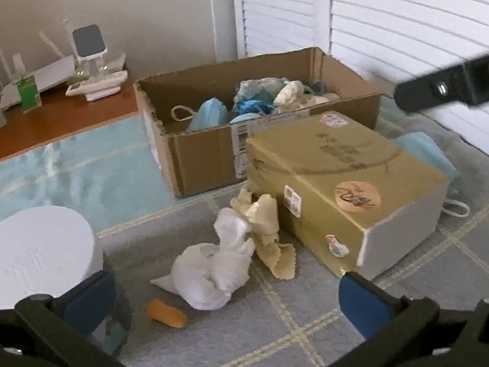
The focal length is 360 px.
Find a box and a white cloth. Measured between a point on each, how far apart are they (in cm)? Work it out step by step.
Box: pixel (348, 190), depth ≈ 21.9 cm
White cloth: pixel (206, 274), depth ≈ 22.5 cm
Offset in the image plane ≈ 10.4 cm
Depth offset = 22.5 - 21.9 = 0.6 cm
Distance = √(offset in the image plane² + depth offset²) = √(10.4² + 0.6²) = 10.4 cm
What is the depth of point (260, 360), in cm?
19.9
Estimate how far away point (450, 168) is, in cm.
27.0
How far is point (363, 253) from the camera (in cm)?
20.4
